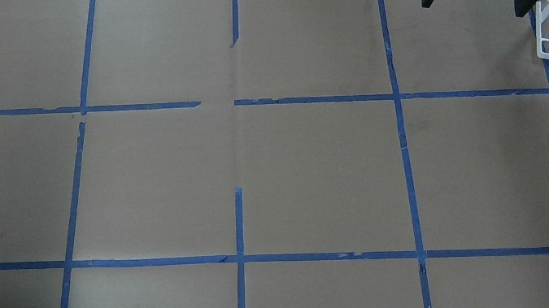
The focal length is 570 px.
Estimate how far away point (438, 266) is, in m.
0.77
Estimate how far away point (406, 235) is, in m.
0.79
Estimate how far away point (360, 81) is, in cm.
88.8
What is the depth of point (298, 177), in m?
0.83
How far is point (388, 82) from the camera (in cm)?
88.4
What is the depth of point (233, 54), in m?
0.92
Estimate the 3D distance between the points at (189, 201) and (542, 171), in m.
0.51
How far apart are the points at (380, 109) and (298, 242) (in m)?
0.24
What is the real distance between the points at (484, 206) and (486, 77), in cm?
20.6
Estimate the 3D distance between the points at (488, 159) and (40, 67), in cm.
71.0
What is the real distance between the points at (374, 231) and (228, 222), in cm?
20.5
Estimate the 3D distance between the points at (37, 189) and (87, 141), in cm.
10.0
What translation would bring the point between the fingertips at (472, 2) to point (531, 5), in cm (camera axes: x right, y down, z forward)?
4.5, 0.8, -2.7
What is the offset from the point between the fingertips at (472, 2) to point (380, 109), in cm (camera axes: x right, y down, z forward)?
-1.0, 10.5, 29.8
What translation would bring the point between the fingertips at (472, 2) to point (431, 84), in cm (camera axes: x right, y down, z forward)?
7.2, 6.6, 30.8
